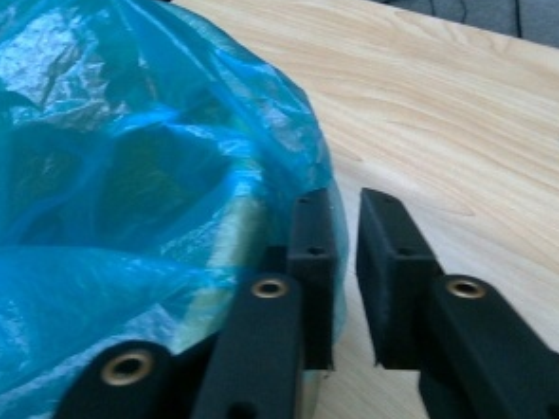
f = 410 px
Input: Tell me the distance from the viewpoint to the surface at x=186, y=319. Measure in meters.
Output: Its depth is about 0.083 m.
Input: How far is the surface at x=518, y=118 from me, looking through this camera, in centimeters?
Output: 31.6 cm or so.
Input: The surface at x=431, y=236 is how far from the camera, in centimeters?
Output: About 28.4 cm.
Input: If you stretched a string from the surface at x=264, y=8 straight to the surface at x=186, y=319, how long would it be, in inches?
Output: It comes to 19.9 in.
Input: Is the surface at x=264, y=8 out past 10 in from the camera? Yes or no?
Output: yes
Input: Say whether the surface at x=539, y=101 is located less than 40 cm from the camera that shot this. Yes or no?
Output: yes
